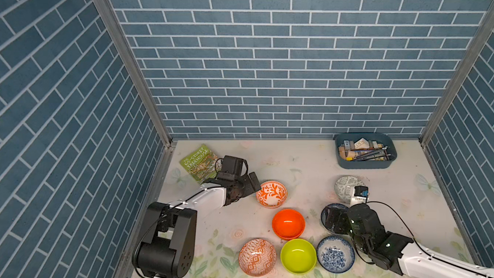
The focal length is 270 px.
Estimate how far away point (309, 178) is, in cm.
109.8
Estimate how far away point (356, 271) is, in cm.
86.5
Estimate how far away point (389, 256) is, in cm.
59.7
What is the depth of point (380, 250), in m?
0.632
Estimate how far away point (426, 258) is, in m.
0.551
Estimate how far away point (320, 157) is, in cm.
117.5
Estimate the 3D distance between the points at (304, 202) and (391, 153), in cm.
43.7
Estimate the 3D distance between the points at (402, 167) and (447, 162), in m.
0.176
